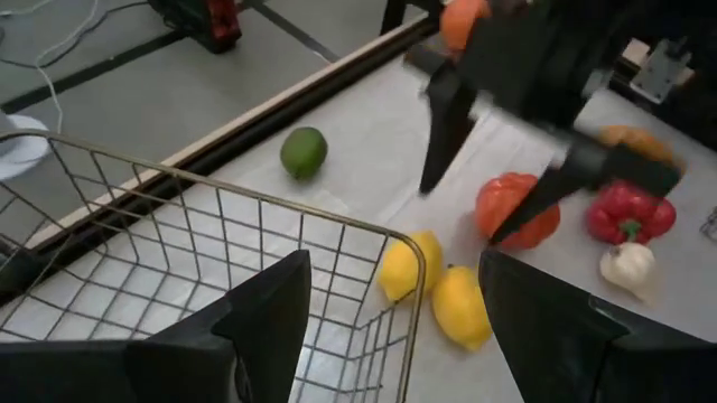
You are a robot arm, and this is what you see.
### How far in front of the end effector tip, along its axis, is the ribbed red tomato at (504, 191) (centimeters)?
24.0 centimeters

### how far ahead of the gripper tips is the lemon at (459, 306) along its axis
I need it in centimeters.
15.5 centimeters

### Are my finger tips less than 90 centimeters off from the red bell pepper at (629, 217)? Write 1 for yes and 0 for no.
1

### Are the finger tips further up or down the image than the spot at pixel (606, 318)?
Up

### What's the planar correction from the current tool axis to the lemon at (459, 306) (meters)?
Right by 0.069 meters, down by 0.124 meters

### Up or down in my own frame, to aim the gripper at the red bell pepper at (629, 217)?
Down

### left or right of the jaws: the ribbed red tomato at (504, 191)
Right

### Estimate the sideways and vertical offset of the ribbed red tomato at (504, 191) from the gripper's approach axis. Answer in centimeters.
Right by 12.8 centimeters, down by 5.3 centimeters

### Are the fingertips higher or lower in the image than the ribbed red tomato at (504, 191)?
Lower

